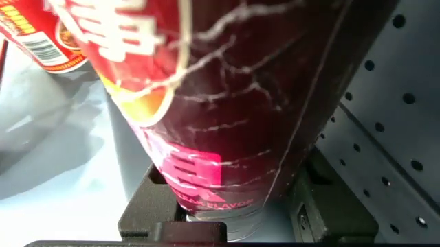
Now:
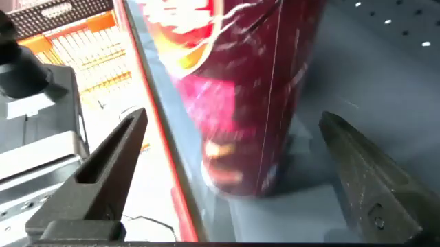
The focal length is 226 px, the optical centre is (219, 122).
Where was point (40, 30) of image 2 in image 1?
out of view
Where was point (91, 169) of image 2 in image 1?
on the gripper
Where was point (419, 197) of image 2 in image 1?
on the gripper
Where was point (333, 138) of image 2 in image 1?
on the gripper
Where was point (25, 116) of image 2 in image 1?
out of view
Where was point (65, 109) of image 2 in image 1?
out of view
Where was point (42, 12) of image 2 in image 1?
out of view
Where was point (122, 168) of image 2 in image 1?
on the gripper
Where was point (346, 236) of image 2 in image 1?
out of view
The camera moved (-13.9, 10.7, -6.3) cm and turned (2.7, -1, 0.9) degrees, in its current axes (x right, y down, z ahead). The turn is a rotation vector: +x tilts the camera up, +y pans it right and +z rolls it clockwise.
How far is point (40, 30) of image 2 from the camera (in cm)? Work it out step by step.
Match in image 1: out of view, so can't triangulate
Estimated depth ≈ 64.1 cm
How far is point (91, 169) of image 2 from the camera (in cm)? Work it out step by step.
Match in image 1: it moves with the camera, so can't triangulate
Estimated depth ≈ 8.0 cm
